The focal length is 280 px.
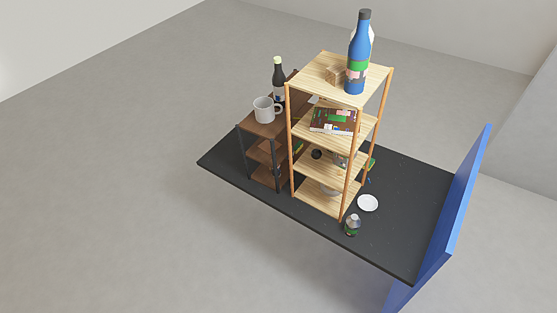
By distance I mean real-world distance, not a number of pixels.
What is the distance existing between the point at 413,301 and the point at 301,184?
3.959ft

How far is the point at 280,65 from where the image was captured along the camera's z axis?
1136 millimetres

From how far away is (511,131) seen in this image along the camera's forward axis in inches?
84.04

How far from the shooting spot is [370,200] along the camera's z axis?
1349mm

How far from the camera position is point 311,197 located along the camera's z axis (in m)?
1.380

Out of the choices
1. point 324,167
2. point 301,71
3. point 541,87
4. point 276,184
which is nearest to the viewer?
point 301,71

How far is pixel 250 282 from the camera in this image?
2028 millimetres

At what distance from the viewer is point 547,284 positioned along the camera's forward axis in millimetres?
1886

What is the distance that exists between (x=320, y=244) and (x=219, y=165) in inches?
42.86

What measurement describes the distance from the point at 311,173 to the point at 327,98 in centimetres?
43.0

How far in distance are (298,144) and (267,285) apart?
1.088 meters

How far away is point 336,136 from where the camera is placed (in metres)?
1.044

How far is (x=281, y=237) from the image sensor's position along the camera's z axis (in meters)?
2.239

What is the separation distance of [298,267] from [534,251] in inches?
66.64

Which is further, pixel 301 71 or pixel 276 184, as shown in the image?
pixel 276 184

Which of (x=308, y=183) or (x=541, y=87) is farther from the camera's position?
(x=541, y=87)

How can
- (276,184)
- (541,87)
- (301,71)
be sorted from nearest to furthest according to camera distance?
1. (301,71)
2. (276,184)
3. (541,87)

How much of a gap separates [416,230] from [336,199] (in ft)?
1.211

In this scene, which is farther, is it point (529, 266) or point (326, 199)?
point (529, 266)

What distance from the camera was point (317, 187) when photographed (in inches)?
55.76

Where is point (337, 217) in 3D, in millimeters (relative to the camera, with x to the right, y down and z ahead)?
(269, 280, 1299)

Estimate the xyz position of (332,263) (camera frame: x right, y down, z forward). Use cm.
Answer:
(39.9, 78.1, 207.8)

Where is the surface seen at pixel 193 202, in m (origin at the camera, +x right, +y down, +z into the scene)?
(-0.753, 0.411, 2.518)
